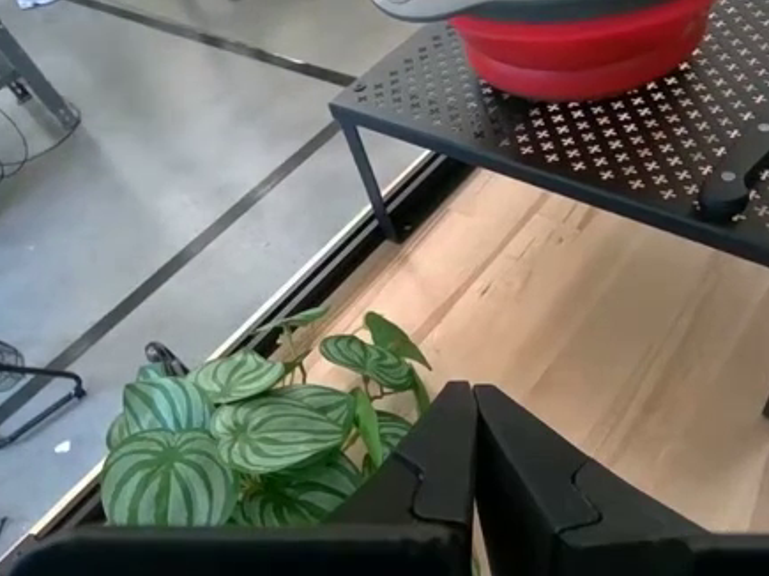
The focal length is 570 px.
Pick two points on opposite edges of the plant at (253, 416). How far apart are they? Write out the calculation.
Real size ≈ 14.2 cm
Opposite edges: (117, 416), (402, 416)
Size in pixels = 402 − 117 = 285 px
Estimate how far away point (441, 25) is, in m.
0.417
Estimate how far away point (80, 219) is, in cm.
220.0
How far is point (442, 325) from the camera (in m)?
0.425
